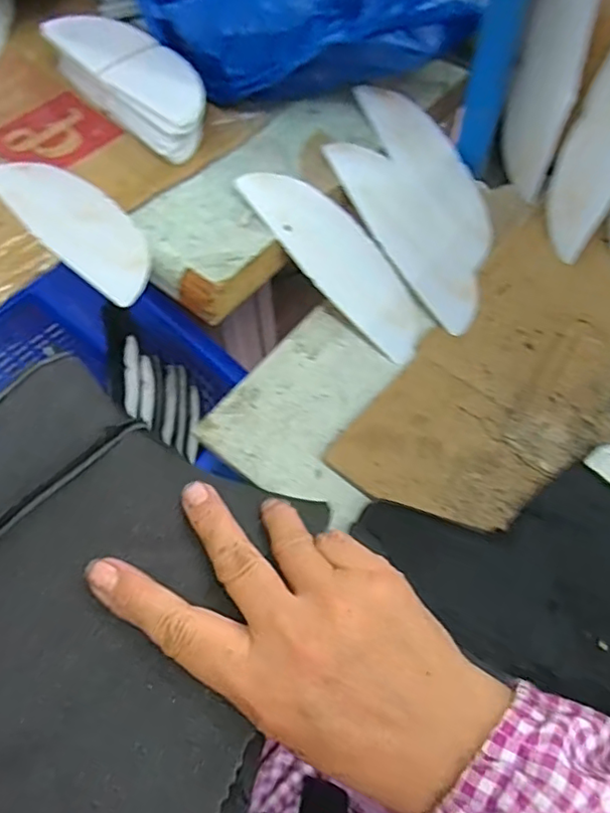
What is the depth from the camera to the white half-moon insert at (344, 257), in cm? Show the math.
Edge pixels: (246, 174), (413, 356)
Actual size parallel to the image plane ≈ 22.2 cm
Size in pixels = √((413 − 246)² + (356 − 174)²) = 247 px
Focal length ≈ 600 px
Distance = focal length × actual size ÷ size in pixels = 600 × 22.2 ÷ 247 = 53.9 cm
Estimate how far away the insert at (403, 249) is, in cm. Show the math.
Edge pixels: (341, 144), (467, 329)
Actual size parallel to the image plane ≈ 20.8 cm
Size in pixels = √((467 − 341)² + (329 − 144)²) = 224 px
Distance = focal length × actual size ÷ size in pixels = 600 × 20.8 ÷ 224 = 55.7 cm
